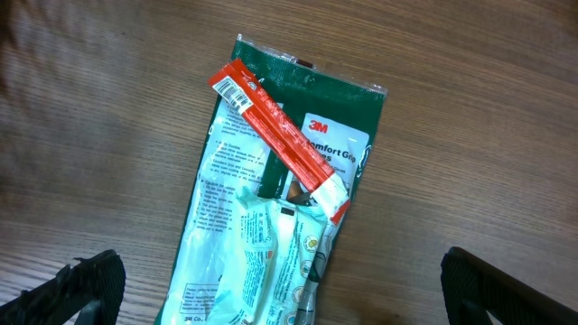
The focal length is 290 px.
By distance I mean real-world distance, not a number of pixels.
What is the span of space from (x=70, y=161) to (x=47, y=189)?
0.029 m

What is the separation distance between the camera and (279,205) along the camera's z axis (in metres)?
0.223

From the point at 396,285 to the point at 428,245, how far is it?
48 millimetres

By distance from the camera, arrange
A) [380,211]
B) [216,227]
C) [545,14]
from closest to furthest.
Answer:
[216,227]
[380,211]
[545,14]

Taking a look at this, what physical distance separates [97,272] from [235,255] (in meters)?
0.156

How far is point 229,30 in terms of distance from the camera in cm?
25.4

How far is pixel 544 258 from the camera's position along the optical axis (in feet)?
0.940

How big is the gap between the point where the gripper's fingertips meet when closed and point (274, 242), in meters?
0.121

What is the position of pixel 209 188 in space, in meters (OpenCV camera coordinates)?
(-0.064, 0.020, 0.233)

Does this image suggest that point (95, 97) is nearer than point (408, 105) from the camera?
Yes

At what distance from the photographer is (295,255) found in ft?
0.708

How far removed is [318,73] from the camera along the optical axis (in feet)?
0.851

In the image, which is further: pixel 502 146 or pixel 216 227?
pixel 502 146

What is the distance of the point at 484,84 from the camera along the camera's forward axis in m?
0.282

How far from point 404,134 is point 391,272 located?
127 mm

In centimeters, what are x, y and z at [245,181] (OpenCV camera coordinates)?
(-3.6, 1.5, 24.0)

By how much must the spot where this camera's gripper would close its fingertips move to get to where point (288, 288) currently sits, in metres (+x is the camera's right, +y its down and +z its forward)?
(0.000, 0.057, 0.117)

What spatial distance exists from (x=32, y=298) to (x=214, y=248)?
17.0 centimetres

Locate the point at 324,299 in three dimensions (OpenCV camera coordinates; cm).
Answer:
(3.1, 12.1, 25.9)

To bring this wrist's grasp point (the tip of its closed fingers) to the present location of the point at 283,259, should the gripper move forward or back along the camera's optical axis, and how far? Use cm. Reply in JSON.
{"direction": "forward", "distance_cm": 11.9}

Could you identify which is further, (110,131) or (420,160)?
(420,160)

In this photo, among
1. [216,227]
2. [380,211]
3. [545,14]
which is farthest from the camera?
[545,14]

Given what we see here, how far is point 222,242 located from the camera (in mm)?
234

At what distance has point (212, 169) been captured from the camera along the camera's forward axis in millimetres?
235

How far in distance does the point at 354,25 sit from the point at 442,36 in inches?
3.43

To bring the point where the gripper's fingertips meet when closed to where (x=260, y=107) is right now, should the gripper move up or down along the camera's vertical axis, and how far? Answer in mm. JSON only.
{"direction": "up", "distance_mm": 77}

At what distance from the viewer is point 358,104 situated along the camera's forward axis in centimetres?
26.2
